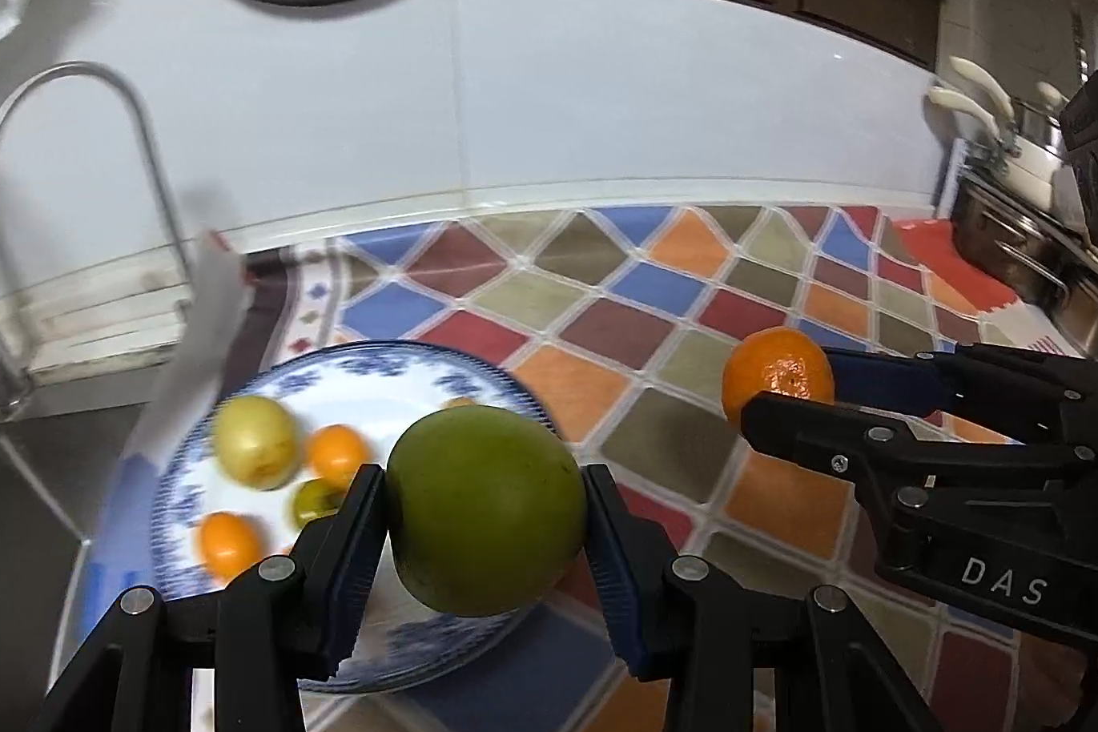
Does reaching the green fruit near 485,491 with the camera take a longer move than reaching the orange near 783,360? no
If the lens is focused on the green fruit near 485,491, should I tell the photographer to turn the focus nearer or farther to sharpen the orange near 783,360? farther
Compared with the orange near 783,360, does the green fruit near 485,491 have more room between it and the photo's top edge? yes
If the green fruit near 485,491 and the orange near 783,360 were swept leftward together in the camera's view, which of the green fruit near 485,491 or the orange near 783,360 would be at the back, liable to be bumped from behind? the orange
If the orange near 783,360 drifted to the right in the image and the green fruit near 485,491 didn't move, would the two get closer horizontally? no
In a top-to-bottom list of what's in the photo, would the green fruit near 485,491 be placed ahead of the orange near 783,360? no
